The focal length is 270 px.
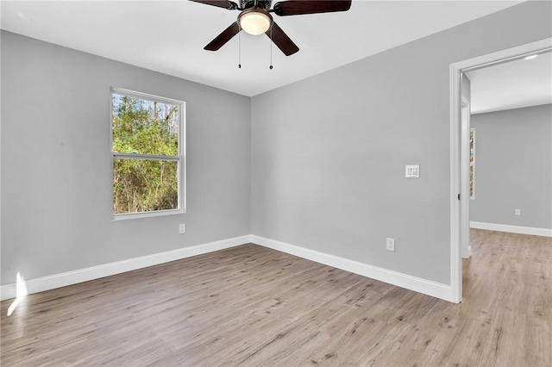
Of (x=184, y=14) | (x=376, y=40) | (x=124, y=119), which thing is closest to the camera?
(x=184, y=14)

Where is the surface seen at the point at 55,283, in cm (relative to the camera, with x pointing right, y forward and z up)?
(-223, 270, -101)

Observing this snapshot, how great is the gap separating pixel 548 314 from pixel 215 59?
12.9 feet

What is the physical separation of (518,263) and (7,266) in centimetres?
572

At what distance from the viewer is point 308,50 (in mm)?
2826

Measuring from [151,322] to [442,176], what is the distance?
2.81 m

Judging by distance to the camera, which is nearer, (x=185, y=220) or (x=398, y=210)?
(x=398, y=210)

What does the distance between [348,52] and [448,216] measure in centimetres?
196

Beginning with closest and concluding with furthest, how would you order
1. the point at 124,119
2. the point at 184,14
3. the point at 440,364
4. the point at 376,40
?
the point at 440,364
the point at 184,14
the point at 376,40
the point at 124,119

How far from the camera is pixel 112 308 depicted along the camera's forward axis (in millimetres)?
2291

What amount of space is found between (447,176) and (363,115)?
1.10 meters

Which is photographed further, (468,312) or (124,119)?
(124,119)

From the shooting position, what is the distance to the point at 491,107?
5.23 meters

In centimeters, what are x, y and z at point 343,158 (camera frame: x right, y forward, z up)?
(83, 326, 30)

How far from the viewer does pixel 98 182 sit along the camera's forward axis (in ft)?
9.77

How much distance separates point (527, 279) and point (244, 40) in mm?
3929

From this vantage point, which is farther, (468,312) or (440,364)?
(468,312)

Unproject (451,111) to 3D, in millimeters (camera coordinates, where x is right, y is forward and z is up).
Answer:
(1586, 2406, 651)

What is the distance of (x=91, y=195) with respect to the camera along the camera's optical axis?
2.93 m

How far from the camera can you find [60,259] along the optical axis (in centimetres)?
274

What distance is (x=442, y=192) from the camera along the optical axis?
8.18 ft

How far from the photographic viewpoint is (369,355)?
170 centimetres

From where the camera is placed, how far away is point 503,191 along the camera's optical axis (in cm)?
543
